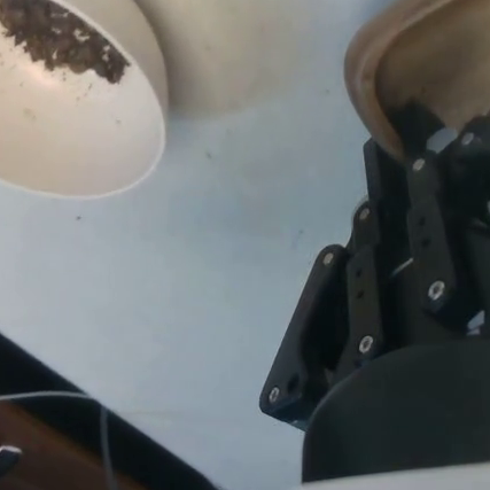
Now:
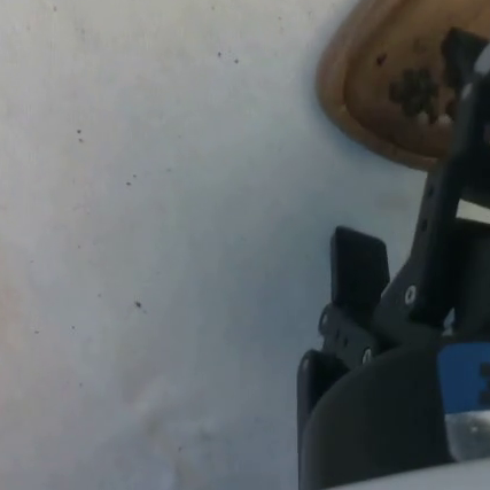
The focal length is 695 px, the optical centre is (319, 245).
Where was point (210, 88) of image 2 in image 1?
out of view
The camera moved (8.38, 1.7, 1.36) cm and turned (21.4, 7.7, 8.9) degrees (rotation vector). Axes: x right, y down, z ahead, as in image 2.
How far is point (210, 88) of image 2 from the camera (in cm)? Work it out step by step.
Match in image 1: out of view, so can't triangulate
Depth by eye ≈ 26.2 cm
